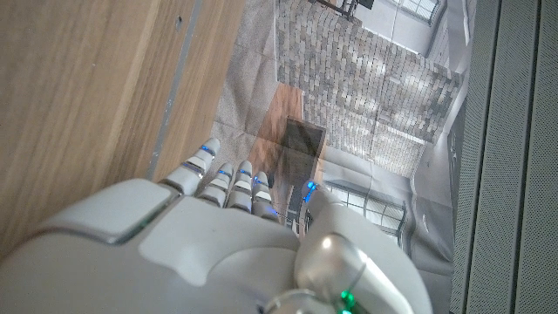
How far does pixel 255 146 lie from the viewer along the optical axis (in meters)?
0.54

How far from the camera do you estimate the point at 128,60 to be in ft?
0.52

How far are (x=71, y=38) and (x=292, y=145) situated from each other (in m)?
0.48

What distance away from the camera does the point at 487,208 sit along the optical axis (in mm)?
1125

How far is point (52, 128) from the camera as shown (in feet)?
0.37

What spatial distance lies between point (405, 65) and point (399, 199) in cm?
42.2

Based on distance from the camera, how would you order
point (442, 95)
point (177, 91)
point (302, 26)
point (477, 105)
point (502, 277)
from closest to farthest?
1. point (177, 91)
2. point (302, 26)
3. point (442, 95)
4. point (502, 277)
5. point (477, 105)

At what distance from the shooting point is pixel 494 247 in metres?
1.06

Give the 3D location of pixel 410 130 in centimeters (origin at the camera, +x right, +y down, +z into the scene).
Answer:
(44.9, -9.6, 64.3)

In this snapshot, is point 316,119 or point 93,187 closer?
point 93,187

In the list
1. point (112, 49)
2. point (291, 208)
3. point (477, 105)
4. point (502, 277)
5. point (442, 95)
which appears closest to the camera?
point (112, 49)

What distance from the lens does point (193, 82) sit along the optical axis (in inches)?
11.98

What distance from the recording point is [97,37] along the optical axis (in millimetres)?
126

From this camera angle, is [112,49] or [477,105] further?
[477,105]

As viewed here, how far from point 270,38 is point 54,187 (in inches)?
23.17

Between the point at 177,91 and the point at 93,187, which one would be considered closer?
the point at 93,187

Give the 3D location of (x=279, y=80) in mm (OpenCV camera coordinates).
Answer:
(13, -220, 568)

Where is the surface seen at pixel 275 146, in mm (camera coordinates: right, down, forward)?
(2, -39, 551)

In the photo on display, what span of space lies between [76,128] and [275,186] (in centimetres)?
44.4

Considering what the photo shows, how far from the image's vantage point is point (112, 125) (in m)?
0.16

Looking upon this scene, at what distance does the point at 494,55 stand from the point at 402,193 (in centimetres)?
141.9

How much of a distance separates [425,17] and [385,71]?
0.29 metres

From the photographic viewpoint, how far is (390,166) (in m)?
0.61
